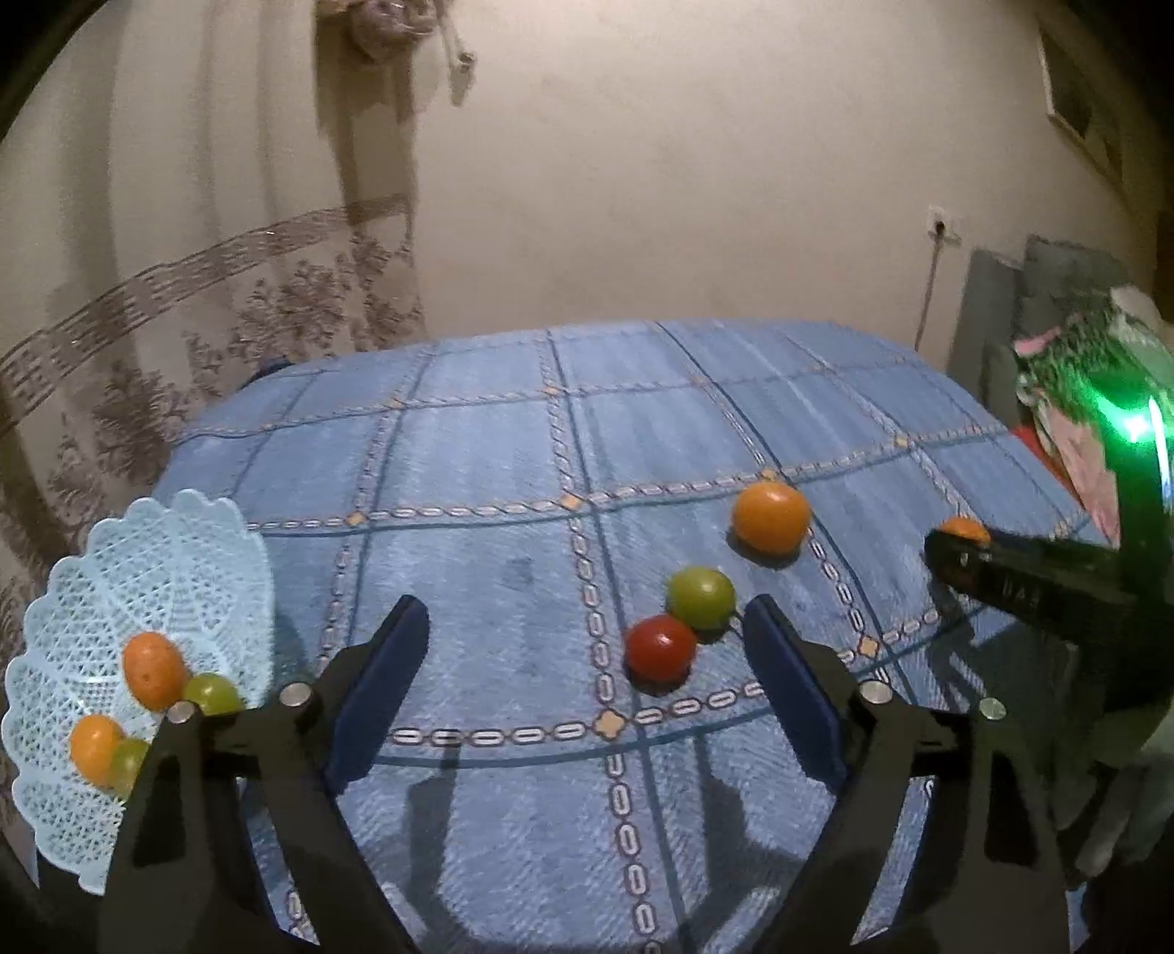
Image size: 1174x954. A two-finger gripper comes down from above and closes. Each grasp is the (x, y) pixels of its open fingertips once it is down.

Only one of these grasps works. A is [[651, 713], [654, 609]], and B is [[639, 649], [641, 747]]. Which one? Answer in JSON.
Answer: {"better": "A", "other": "finger_hits_object"}

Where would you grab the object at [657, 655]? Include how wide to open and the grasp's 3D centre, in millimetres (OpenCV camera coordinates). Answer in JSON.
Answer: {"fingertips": [[599, 643], [715, 672]], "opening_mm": 50, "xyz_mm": [31, 72, 174]}

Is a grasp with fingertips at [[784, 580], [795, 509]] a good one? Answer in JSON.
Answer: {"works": true}

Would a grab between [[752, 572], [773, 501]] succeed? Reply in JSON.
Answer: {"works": true}

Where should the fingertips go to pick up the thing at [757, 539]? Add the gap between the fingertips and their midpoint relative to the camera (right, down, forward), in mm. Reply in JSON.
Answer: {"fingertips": [[712, 498], [819, 575]], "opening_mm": 75, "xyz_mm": [95, 28, 223]}

